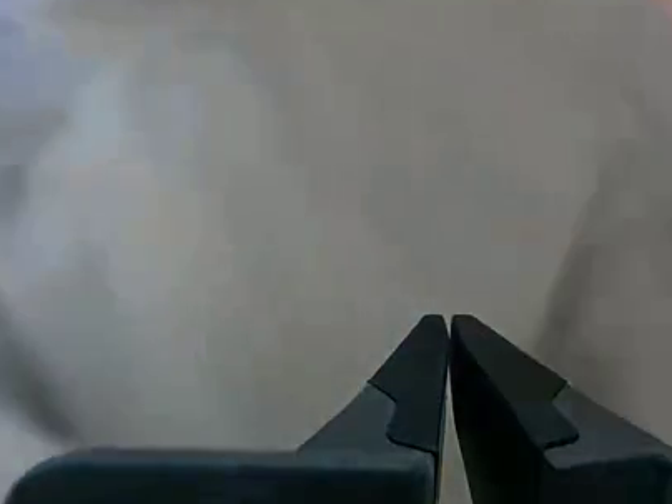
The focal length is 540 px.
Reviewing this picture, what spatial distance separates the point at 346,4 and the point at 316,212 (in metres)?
0.090

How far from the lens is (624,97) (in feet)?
0.502

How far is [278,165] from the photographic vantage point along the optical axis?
200 mm

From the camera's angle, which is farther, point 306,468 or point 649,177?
point 649,177

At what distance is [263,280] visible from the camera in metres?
0.185

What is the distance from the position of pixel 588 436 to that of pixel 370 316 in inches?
4.42

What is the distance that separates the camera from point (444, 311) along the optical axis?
15.8 centimetres

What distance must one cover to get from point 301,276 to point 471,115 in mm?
78

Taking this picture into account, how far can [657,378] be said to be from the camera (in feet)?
0.414

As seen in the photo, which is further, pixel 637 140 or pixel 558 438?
pixel 637 140

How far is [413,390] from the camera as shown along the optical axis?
2.81 inches

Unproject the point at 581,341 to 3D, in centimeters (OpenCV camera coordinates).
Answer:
(6.6, 2.4, 13.7)

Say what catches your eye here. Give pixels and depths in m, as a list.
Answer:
- cloth (295, 202): 0.193 m

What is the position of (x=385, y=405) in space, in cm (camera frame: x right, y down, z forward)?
(0.6, 1.9, 6.8)

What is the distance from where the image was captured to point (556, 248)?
149mm

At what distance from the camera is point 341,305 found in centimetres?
17.3
